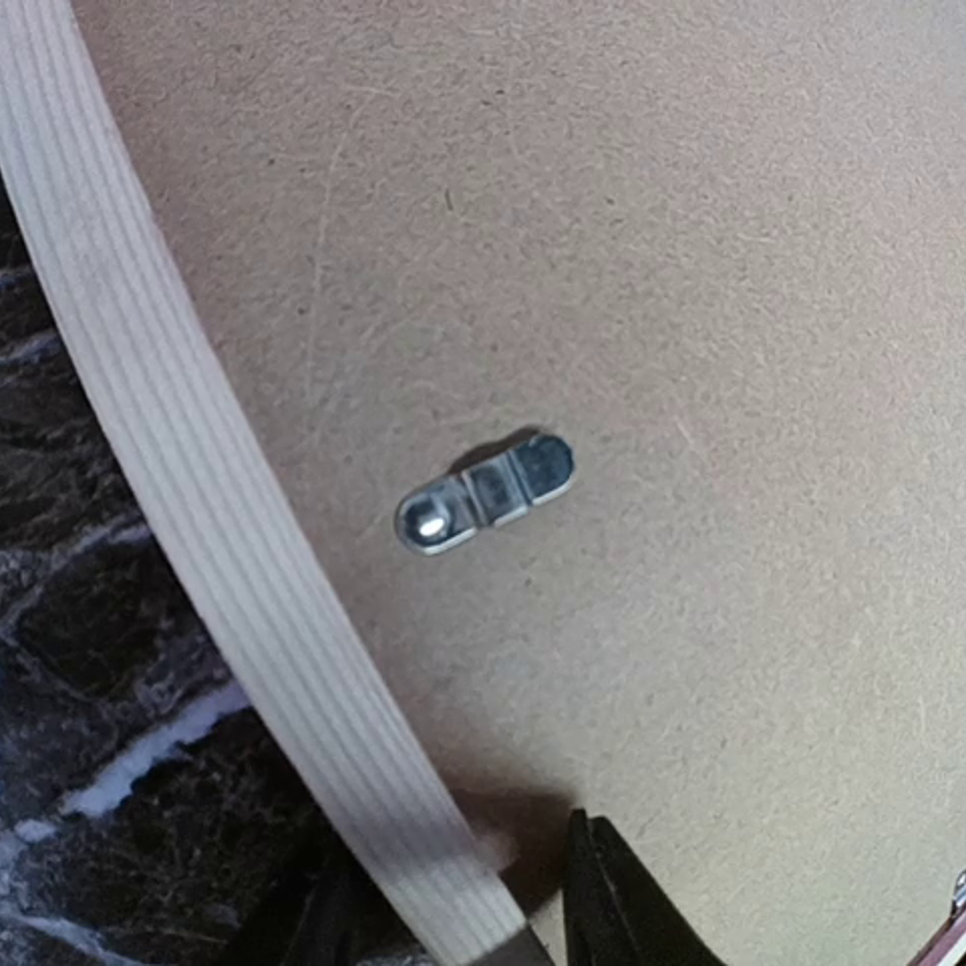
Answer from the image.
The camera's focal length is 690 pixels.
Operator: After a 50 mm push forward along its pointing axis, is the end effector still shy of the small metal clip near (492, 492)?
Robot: No
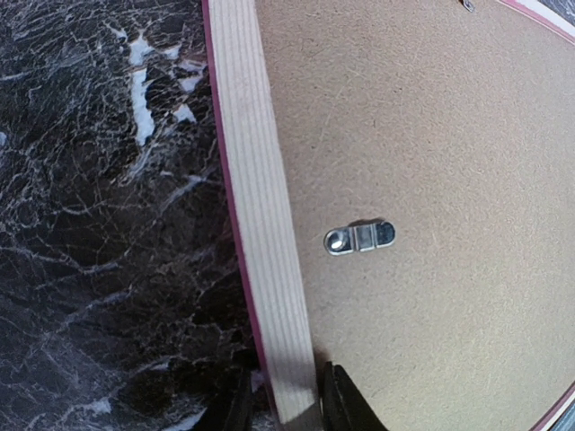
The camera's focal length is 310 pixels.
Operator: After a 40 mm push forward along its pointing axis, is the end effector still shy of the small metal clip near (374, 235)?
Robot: No
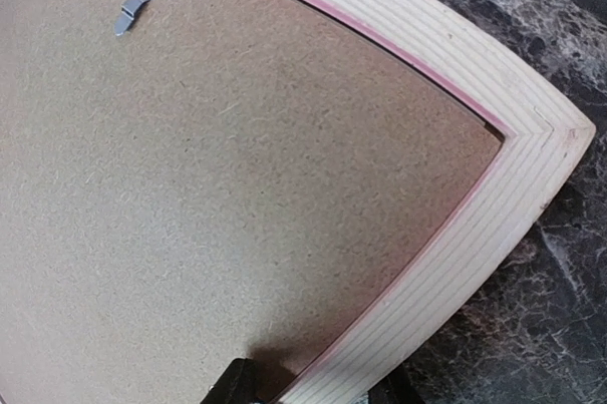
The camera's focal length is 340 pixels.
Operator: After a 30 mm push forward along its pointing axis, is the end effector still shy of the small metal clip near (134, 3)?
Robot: Yes
